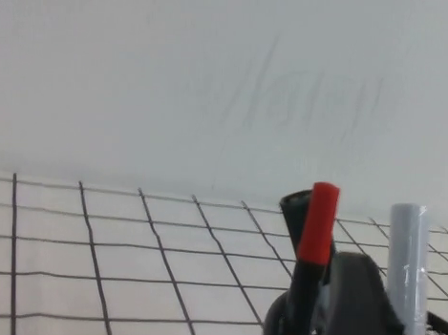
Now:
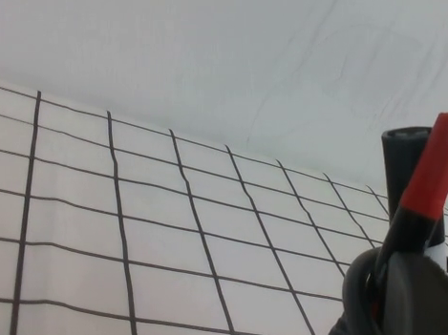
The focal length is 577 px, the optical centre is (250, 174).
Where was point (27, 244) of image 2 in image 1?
[17, 318]
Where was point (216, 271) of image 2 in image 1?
[189, 316]
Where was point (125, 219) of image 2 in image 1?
[103, 280]
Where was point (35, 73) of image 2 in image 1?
[9, 157]
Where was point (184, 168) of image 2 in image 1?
[155, 224]
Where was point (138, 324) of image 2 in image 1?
out of view
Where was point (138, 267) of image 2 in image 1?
[117, 323]
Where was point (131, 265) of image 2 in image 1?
[111, 323]
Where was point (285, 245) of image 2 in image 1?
[252, 282]
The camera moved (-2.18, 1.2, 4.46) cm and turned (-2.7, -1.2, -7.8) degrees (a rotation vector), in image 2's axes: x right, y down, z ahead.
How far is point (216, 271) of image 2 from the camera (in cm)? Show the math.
In image 1: (189, 316)
Lens distortion: small
Without the rotation = (189, 316) rotated by (2.7, 1.2, 7.8) degrees = (185, 279)
Disparity in x = 185 - 216 = -31 px
Pixels from centre = 185 - 250 = -65 px
Depth = (focal length × move right - pixels from centre × move ahead) / disparity = (577 × (-2.18) - (-65) × 4.46) / (-31) = (-1257.86 - (-289.9)) / (-31) = -967.96 / (-31) = 31.2 cm
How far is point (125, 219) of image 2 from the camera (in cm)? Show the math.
In image 1: (103, 280)
Lens distortion: small
Without the rotation = (103, 280) rotated by (2.7, 1.2, 7.8) degrees = (106, 232)
Disparity in x = 106 - 125 = -19 px
Pixels from centre = 106 - 250 = -144 px
Depth = (focal length × move right - pixels from centre × move ahead) / disparity = (577 × (-2.18) - (-144) × 4.46) / (-19) = (-1257.86 - (-642.24)) / (-19) = -615.62 / (-19) = 32.4 cm
